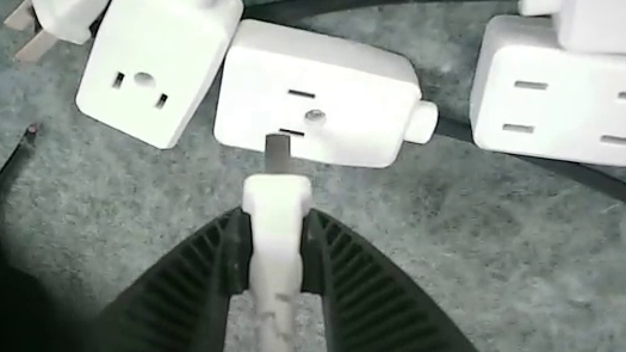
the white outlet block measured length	2.3 in
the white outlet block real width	1.4 in
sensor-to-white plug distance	4.8 in
